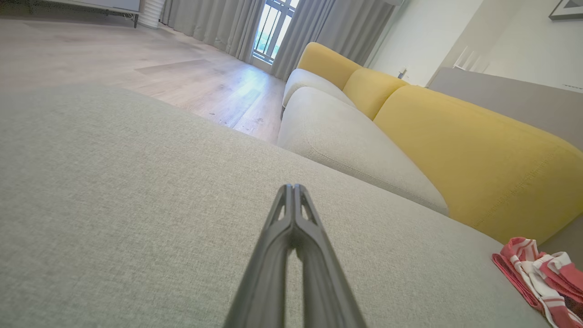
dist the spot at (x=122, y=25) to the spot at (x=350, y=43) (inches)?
roughly 109.3in
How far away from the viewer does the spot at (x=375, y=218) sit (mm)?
I'd estimate 326mm.
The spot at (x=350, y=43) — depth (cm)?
321.3cm.
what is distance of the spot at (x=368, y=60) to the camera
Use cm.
Its depth is about 325.6cm.
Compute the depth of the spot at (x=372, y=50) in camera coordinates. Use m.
The depth is 3.234m.
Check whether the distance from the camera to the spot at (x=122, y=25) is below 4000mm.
Yep.
